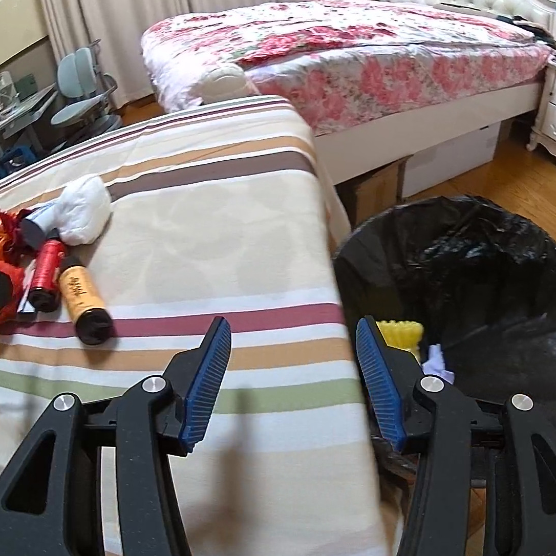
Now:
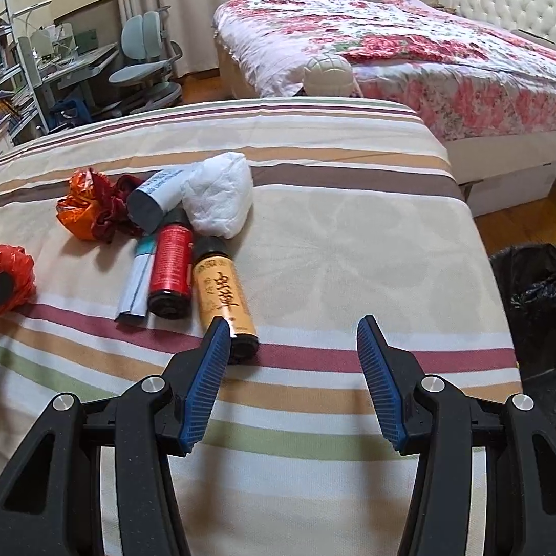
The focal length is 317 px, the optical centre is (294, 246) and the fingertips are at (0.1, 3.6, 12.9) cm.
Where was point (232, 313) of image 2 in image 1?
[81, 299]
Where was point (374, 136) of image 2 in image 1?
[232, 131]
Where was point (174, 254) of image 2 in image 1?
[46, 261]
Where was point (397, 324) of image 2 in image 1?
[201, 292]
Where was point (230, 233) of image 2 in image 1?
[84, 238]
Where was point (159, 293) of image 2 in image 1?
[32, 290]
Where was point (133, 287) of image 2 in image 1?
[25, 292]
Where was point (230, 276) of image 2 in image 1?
[82, 271]
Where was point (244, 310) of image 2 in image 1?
[93, 296]
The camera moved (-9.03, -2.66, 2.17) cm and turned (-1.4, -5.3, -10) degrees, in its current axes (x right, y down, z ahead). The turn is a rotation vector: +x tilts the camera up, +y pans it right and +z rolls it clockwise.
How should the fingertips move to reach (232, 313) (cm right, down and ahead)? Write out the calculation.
Match in image 1: (81, 299)
Lens distortion: too large to triangulate
Depth by eye: about 13.6 cm
Right of the camera = (x - centre x) * depth / focal length = (232 - 294) * 13.6 / 317 = -2.7 cm
Down from the camera = (y - centre y) * depth / focal length = (313 - 246) * 13.6 / 317 = 2.9 cm
Offset = (right, down, depth) - fingertips = (-2.7, 2.9, 13.6) - (0.1, 3.6, 12.9) = (-2.8, -0.7, 0.7) cm
Is that point where the fingertips would close? maybe
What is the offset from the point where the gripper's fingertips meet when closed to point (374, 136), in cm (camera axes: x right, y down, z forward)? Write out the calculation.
Match in image 1: (232, 131)
Lens distortion: too large to triangulate
Depth by eye: about 28.4 cm
Right of the camera: about 7.7 cm
Down from the camera: about -10.6 cm
Offset = (right, down, depth) - fingertips = (7.7, -10.6, 28.4) - (0.1, 3.6, 12.9) = (7.6, -14.2, 15.5) cm
Is that point where the fingertips would close? no
